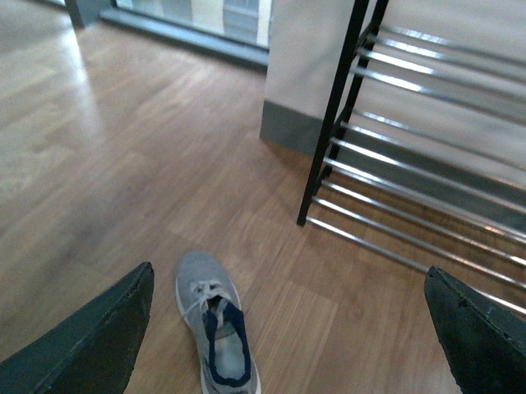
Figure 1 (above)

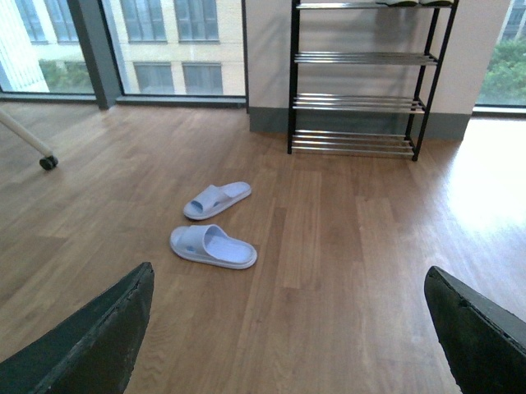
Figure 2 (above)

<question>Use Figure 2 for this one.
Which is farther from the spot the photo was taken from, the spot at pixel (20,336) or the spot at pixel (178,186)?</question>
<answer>The spot at pixel (178,186) lies farther out.</answer>
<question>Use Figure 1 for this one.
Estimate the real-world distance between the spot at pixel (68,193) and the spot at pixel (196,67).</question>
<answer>Somewhere around 59.1 cm.</answer>
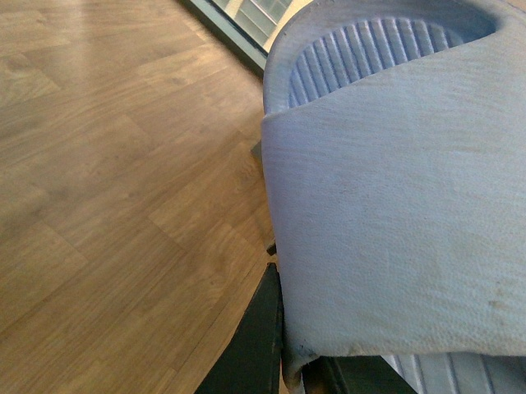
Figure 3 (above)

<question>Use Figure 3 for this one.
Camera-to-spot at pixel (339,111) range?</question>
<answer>Roughly 9.2 cm from the viewpoint.</answer>
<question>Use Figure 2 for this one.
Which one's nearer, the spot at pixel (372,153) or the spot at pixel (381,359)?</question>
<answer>That would be the spot at pixel (381,359).</answer>
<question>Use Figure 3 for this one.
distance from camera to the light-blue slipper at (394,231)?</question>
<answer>I'd say 7.1 cm.</answer>
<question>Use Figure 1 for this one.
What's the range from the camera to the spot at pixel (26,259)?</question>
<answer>The depth is 58.8 cm.</answer>
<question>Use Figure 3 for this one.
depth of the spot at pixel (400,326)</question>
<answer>I'd estimate 6.4 cm.</answer>
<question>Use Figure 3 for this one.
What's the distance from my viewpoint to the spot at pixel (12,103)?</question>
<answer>About 66.1 cm from the camera.</answer>
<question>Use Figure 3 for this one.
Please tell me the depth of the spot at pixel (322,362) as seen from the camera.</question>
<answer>Looks like 6.3 cm.</answer>
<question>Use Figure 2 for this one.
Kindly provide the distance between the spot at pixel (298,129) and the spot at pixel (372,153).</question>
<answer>I get 33.5 cm.</answer>
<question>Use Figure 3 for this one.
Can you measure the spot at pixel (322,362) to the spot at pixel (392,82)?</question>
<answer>About 7.4 cm.</answer>
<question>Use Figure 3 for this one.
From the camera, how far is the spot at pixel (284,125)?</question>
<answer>Roughly 9.7 cm from the viewpoint.</answer>
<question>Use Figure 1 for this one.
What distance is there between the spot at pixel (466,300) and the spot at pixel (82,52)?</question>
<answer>They're about 130.4 cm apart.</answer>
